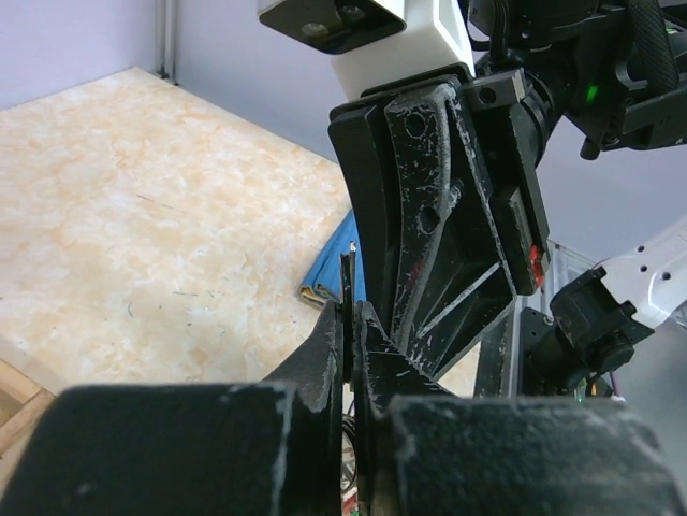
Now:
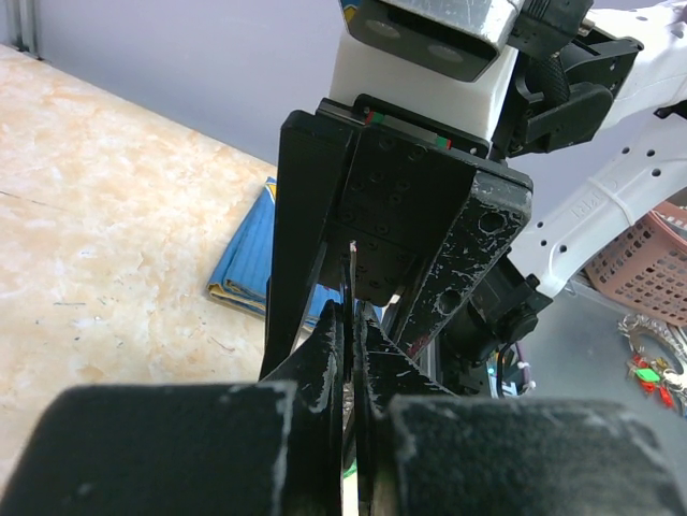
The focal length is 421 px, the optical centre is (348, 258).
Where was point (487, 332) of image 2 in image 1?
[575, 358]
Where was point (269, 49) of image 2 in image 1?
hidden
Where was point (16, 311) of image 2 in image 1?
[146, 296]
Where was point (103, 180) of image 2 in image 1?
[218, 188]
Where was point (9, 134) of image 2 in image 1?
[149, 149]
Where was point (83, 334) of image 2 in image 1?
[194, 321]
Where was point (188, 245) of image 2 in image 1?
[285, 250]
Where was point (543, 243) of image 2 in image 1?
[643, 269]
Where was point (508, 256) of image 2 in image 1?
[601, 280]
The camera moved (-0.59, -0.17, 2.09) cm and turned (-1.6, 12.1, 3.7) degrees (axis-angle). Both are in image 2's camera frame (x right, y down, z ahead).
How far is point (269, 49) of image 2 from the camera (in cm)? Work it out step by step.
Match in image 1: hidden, so can't triangulate
Estimated depth ≈ 63.7 cm
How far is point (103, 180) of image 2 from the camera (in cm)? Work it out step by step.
Match in image 1: (218, 188)
Lens distortion: small
Corrected for the turn = (218, 188) rotated by (1.6, -12.1, -3.7) degrees = (106, 181)
Parallax in x = 106 − 103 = 3 px, too small to triangulate
Estimated depth ≈ 50.3 cm
